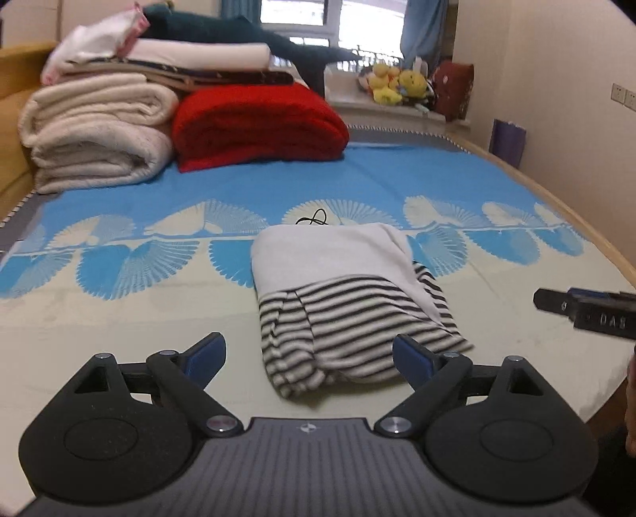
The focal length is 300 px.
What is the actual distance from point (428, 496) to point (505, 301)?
567 mm

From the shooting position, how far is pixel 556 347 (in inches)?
15.26

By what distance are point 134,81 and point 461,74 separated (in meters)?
1.610

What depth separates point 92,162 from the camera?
0.722 metres

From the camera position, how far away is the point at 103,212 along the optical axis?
0.643 meters

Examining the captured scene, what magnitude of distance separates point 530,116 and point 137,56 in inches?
72.30

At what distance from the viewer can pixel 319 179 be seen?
2.776ft

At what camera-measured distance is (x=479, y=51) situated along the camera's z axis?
1205 millimetres

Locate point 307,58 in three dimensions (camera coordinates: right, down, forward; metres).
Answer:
(-0.012, -0.761, 0.894)

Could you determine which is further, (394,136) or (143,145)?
(394,136)

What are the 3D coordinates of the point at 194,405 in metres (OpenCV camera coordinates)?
(-0.029, 0.035, 0.064)

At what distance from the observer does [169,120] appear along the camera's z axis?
0.796 meters

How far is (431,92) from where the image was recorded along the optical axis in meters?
1.422

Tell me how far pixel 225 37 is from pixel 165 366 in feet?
3.630

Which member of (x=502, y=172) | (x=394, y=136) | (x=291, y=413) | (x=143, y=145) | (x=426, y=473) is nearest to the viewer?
(x=426, y=473)

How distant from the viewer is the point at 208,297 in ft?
1.473

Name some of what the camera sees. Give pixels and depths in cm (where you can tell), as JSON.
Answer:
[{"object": "thin black cord", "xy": [314, 218]}, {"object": "bedspread", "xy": [118, 311], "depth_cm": 40.4}, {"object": "red folded blanket", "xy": [258, 124], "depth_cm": 81.7}]

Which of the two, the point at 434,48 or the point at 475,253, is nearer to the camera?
the point at 475,253
